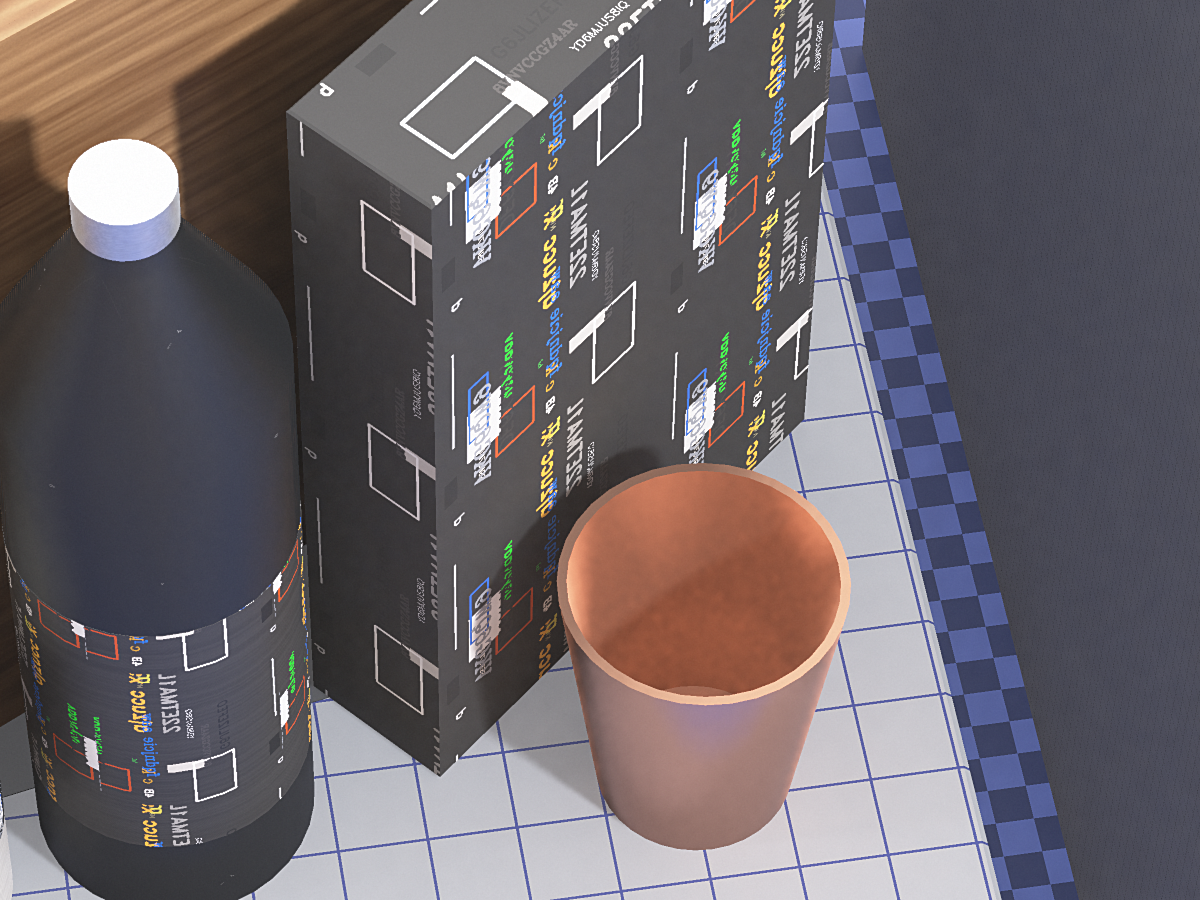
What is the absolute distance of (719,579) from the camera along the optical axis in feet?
5.784

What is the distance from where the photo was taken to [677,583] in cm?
176.4

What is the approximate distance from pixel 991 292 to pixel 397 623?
97.7 centimetres

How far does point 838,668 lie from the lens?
5.940ft

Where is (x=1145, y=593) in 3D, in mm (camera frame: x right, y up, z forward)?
(234, -61, 2399)

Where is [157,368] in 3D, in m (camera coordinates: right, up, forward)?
(-0.122, 0.023, 1.550)

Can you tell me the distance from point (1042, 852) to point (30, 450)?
1164mm

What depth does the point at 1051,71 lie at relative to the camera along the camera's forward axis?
245.7cm

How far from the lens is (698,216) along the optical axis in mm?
1701

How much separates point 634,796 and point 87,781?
17.3cm

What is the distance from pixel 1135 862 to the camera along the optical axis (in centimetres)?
249.5

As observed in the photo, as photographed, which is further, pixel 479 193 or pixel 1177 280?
pixel 1177 280

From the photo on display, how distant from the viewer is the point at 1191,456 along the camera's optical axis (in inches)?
89.50

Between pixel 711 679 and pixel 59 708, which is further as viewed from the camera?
pixel 711 679

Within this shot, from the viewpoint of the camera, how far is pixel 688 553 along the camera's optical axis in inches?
69.09

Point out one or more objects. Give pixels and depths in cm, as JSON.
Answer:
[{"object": "cup", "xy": [702, 626], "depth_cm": 178.0}]

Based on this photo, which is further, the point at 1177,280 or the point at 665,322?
the point at 1177,280

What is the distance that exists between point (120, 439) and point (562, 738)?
28.1 cm
